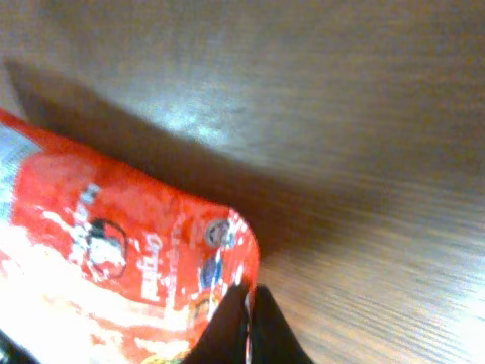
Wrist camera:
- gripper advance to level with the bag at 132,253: 1.0 cm.
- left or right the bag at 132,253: Left.
